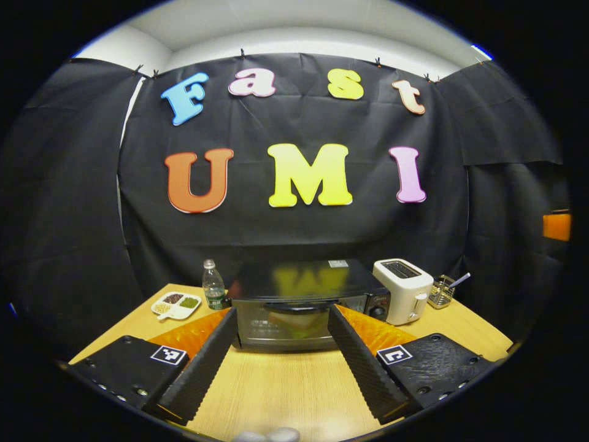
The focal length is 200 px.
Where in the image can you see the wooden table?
(276, 387)

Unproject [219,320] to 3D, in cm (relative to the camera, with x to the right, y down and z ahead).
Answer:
(-5.2, 7.9, 11.3)

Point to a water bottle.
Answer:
[213, 293]

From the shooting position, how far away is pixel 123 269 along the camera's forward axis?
0.576m

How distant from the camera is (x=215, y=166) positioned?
0.693 meters

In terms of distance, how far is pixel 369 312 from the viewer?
1.013 feet

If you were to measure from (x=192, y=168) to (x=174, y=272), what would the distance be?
501 mm

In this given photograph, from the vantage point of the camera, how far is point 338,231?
715 mm

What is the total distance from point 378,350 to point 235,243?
676 mm

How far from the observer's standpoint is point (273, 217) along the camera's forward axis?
709 mm

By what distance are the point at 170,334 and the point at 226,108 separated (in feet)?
2.951

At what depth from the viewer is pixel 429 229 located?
73.0cm

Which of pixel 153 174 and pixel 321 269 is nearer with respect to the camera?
pixel 321 269

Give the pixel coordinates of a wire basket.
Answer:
(440, 291)

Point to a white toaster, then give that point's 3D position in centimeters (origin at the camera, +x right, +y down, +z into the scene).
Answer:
(404, 290), at (25.7, 18.1, 37.8)

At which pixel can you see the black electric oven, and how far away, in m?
(288, 305), 0.300 m

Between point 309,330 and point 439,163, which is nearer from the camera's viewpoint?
point 309,330

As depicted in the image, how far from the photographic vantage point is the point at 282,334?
1.066 ft

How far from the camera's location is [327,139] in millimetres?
736

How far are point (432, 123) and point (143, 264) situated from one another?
1566mm

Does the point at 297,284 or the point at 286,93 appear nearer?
the point at 297,284

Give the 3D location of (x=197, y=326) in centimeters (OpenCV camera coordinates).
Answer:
(-6.2, 7.8, 9.8)
